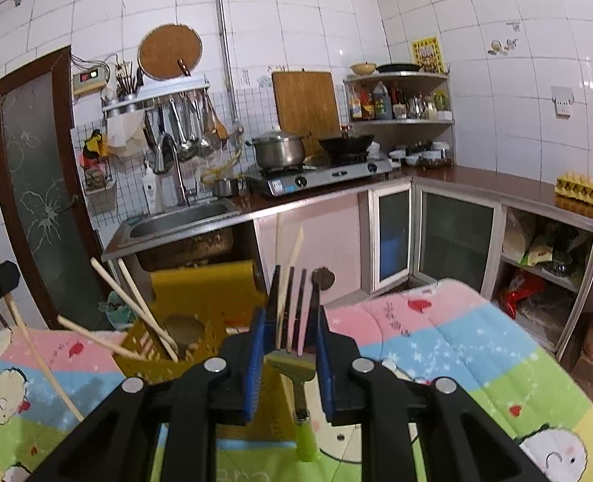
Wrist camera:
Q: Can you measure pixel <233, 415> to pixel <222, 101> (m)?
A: About 1.62m.
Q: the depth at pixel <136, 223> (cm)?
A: About 120cm.
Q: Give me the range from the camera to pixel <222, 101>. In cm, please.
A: About 139cm.
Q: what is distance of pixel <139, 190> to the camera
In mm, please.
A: About 1332mm.
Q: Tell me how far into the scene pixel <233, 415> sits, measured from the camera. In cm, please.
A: About 6cm.
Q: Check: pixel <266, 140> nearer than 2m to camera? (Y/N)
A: Y.
